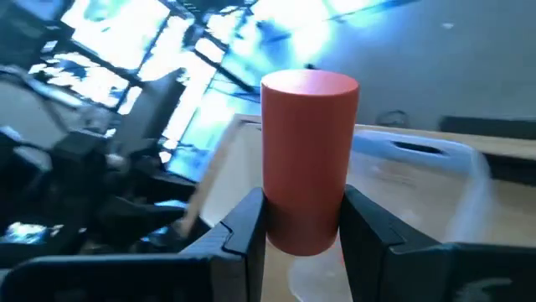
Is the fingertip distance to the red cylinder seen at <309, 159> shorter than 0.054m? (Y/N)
Y

